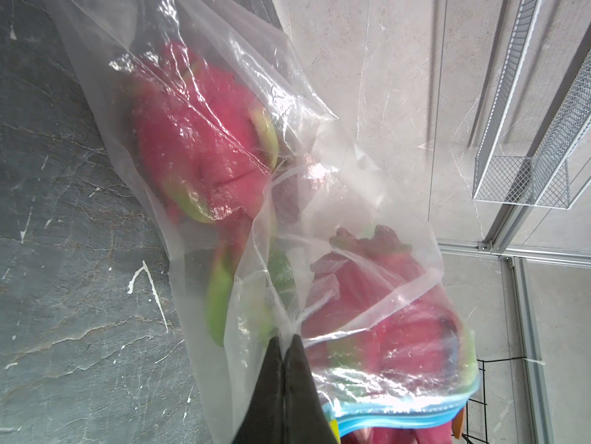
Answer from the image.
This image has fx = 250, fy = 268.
* **the spot at pixel <520, 320> depth:** 0.731 m
* **the spot at pixel <41, 274> distance from lens:** 0.146 m
* **the spot at pixel <434, 19> or the spot at pixel <267, 328> in front:** the spot at pixel <267, 328>
* **camera range to the spot at pixel <79, 204>:** 0.160 m
* **the spot at pixel <492, 30> depth estimate:** 0.352 m
* **the spot at pixel <144, 298> distance to camera:** 0.205 m
* **the spot at pixel <492, 30>–the spot at pixel <79, 204> distance:** 0.523 m
* **the spot at pixel <434, 19>–the spot at pixel <520, 320> distance:** 0.774 m
